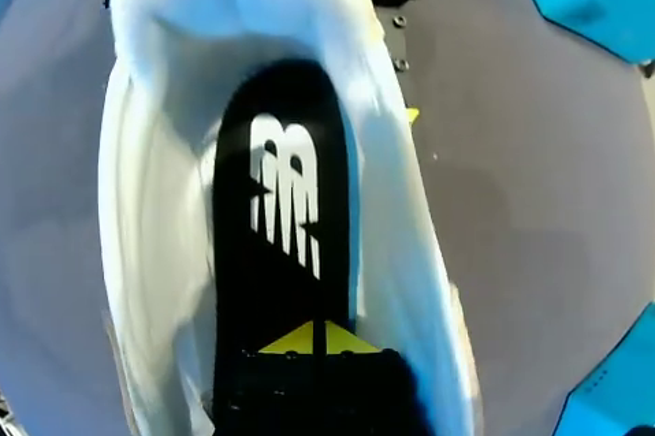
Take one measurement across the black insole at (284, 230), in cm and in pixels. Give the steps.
True size ≈ 5.0 cm
Edges: (215, 230), (348, 230)
Size in the image = 348 - 215 = 133 px
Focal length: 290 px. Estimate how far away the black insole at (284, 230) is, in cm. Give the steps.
Depth = focal length * true size / size in the image = 290 * 5.0 / 133 = 10.9 cm
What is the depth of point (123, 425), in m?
0.134
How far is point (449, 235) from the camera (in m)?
0.156
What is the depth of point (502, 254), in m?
0.162
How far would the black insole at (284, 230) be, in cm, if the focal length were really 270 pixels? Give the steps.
Depth = focal length * true size / size in the image = 270 * 5.0 / 133 = 10.2 cm
